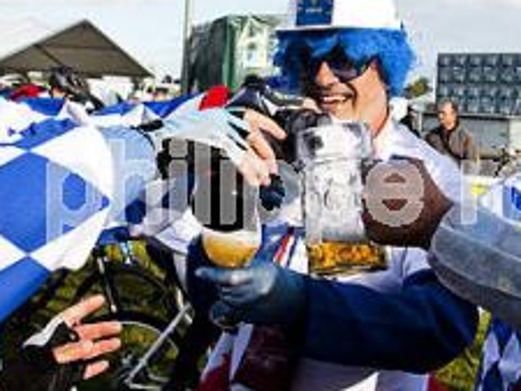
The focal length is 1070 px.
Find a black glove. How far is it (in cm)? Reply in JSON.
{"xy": [38, 375], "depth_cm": 150.2}
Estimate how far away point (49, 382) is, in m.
1.503
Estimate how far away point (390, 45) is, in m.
1.837
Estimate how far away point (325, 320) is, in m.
1.456
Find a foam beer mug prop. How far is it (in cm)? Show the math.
Location: (336, 200)
Opposite edges: (329, 123), (341, 274)
Size in pixels = sqrt((341 - 329)^2 + (274 - 123)^2) = 151 px
Actual size: about 18.9 cm
Depth = focal length * actual size / size in pixels = 1070 * 18.9 / 151 = 133.9 cm
